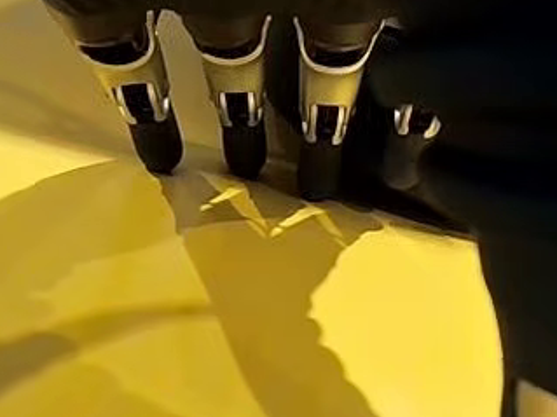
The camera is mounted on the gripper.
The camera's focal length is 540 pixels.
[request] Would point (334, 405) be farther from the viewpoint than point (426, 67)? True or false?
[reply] true
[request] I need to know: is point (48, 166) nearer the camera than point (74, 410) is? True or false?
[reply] false
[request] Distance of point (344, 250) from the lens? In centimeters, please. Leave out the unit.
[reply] 16.0
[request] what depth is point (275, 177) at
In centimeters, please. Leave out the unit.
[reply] 18.8
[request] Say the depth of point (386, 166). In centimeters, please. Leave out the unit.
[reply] 18.0
